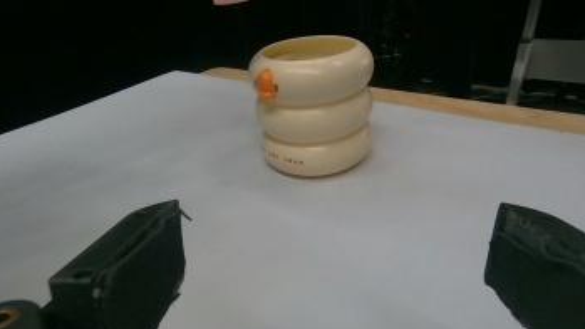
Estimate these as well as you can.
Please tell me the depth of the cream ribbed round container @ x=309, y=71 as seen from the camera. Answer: 10.4 inches
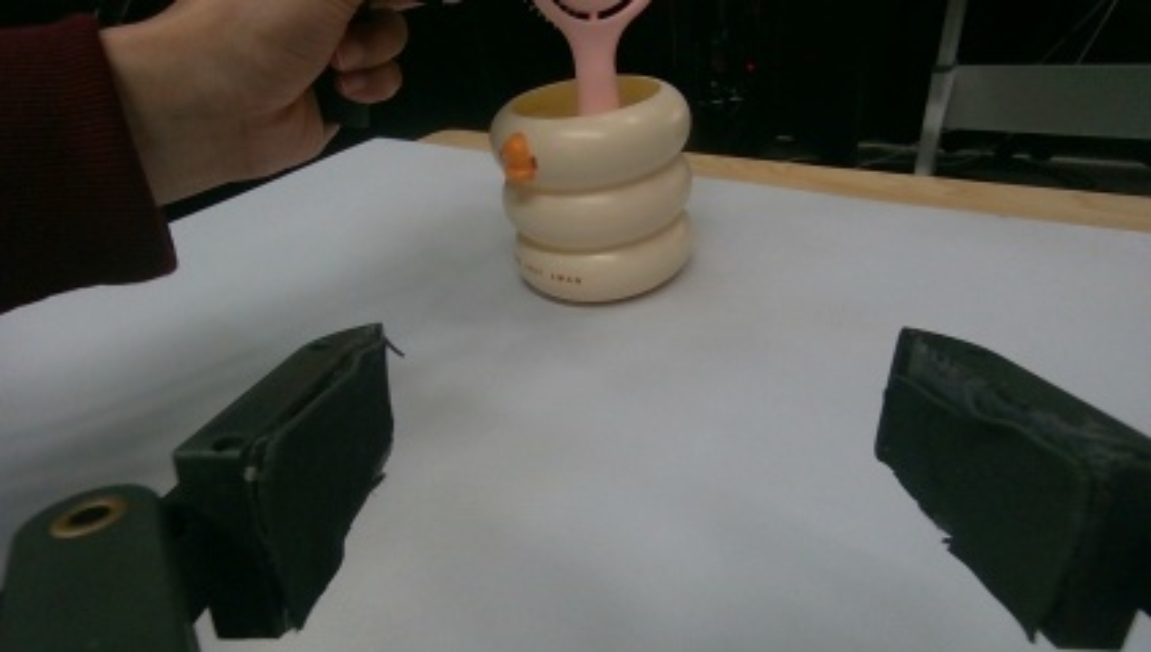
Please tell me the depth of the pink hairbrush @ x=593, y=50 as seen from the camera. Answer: 11.0 inches
